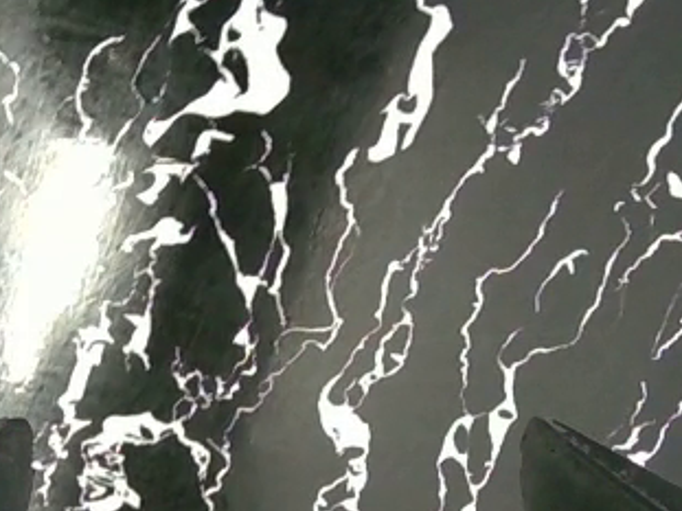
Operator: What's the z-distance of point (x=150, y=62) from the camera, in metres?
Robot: Close to 0.268 metres.
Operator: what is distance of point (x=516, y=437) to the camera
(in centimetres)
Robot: The depth is 34.6 centimetres.
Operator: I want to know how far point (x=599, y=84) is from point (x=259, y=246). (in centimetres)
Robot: Somewhere around 12.6 centimetres.
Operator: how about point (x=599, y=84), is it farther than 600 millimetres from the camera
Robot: No
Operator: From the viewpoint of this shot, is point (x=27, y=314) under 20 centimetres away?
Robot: No
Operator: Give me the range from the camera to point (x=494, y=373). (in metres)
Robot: Roughly 0.332 metres from the viewpoint.
